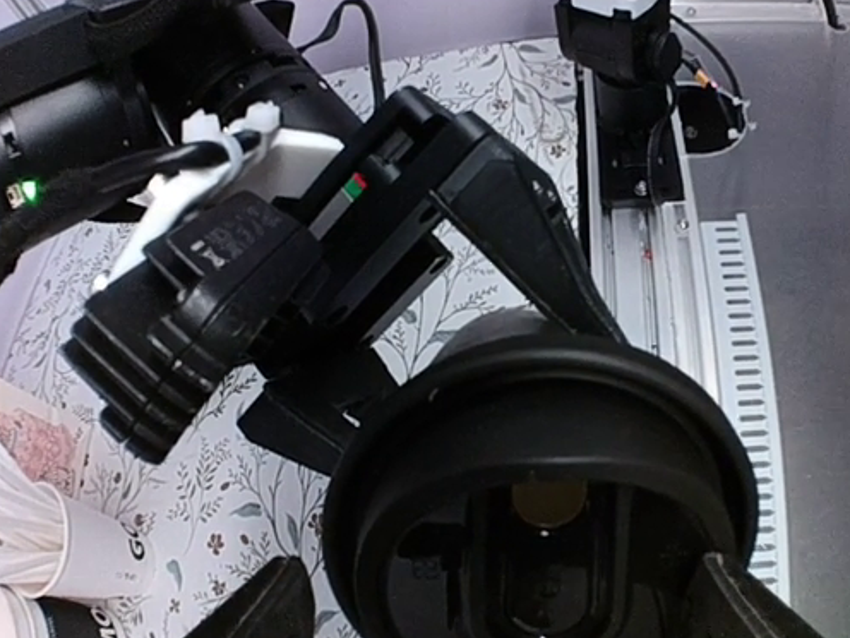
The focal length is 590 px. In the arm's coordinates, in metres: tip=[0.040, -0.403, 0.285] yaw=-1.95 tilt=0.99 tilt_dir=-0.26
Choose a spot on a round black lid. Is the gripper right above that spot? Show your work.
Round black lid: pixel (526, 510)
Spot straight below the gripper: (503, 591)
Error right in the image: about 0.005 m
Error up in the image: about 0.014 m
Image right, in the arm's axes = (cos(yaw), sin(yaw)) = (cos(-1.95), sin(-1.95)) = (-0.370, -0.929)
Image up, in the arm's axes = (-sin(yaw), cos(yaw)) = (0.929, -0.370)
Move = error right * image right + error up * image up = 0.005 * (-0.370, -0.929) + 0.014 * (0.929, -0.370) = (0.011, -0.010) m
New position = tip + move = (0.040, -0.403) + (0.011, -0.010) = (0.051, -0.413) m
Distance to move = sqrt(0.011^2 + (-0.010)^2) = 0.015 m
Lined up (within 0.02 m)? 0.015 < 0.02, so yes
